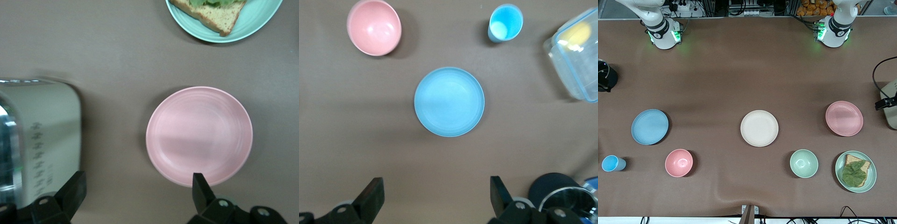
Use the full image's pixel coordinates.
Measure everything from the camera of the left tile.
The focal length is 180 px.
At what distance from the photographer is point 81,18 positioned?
1.081ft

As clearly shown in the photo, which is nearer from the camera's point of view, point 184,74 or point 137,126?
point 184,74

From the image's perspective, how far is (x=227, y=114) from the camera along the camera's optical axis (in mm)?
349

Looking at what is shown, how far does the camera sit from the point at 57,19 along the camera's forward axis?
33.2cm

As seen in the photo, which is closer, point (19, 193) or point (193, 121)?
point (19, 193)

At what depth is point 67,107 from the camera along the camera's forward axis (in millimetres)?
298

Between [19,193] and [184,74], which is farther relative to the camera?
[184,74]

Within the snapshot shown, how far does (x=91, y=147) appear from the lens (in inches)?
14.91

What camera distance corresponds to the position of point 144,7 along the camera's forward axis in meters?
0.32

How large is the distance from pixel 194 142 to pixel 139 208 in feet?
0.64

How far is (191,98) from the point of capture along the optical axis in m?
0.34

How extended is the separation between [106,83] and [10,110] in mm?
181

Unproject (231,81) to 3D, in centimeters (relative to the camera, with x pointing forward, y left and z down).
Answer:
(34.0, -15.2, -6.2)

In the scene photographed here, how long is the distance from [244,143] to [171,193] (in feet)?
0.60

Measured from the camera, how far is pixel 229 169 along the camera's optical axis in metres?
0.37

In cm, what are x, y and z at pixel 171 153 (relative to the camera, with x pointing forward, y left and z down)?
(37.3, -4.2, 8.1)

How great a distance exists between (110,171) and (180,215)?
0.19 m

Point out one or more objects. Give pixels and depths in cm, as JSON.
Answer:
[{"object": "pale pink plate", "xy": [199, 135], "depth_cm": 36.3}, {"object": "toaster", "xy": [42, 135], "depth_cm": 23.3}]
